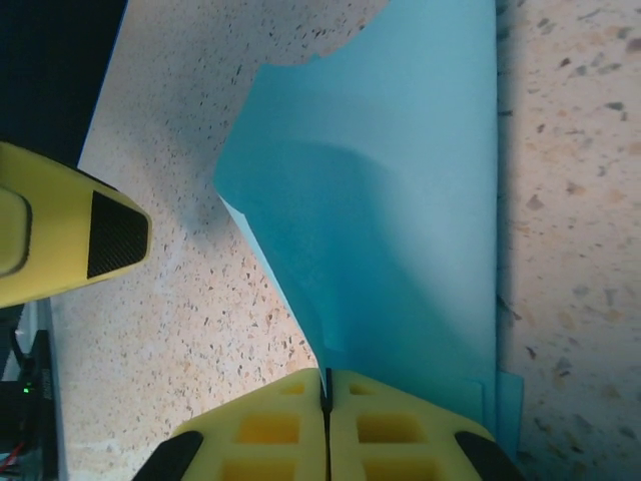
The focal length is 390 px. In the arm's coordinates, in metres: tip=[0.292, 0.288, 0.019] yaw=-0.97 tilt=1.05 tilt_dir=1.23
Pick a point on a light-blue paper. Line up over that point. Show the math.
Light-blue paper: pixel (357, 167)
Where the gripper would land: (358, 389)
Gap right in the picture ~ 0.004 m
Gap up in the picture ~ 0.061 m
Picture right, in the arm's axes = (cos(yaw), sin(yaw)) = (cos(-0.97), sin(-0.97)) = (0.565, -0.825)
Picture up, in the arm's axes = (-sin(yaw), cos(yaw)) = (0.825, 0.565)
Move = gap right * picture right + gap up * picture up = 0.004 * (0.565, -0.825) + 0.061 * (0.825, 0.565) = (0.053, 0.031) m
Target = tip + move = (0.292, 0.288) + (0.053, 0.031) = (0.345, 0.319) m
Distance to move = sqrt(0.053**2 + 0.031**2) = 0.061 m
Already lined up (within 0.02 m)? 0.061 >= 0.02, so no
